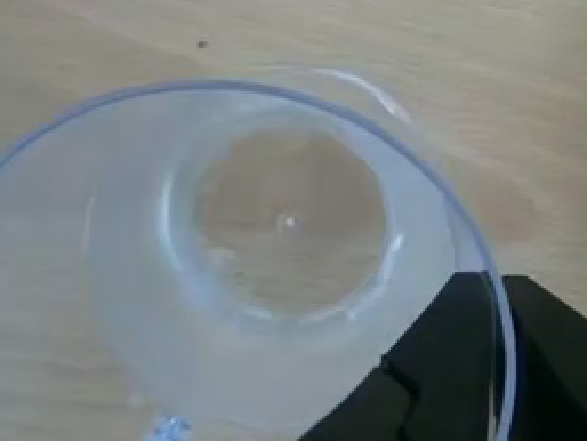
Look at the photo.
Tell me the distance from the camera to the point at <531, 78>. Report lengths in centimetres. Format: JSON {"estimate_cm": 20.4}
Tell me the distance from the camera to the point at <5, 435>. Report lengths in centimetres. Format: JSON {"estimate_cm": 19.9}
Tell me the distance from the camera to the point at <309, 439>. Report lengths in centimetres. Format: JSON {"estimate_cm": 6.3}
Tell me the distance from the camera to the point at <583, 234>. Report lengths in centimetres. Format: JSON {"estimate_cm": 20.9}
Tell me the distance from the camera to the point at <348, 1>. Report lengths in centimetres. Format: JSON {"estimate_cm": 19.9}
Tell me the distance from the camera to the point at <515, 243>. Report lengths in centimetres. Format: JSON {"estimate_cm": 20.9}
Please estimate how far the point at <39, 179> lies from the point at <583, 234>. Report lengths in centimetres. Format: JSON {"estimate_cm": 14.8}
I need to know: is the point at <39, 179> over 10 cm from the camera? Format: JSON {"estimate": true}
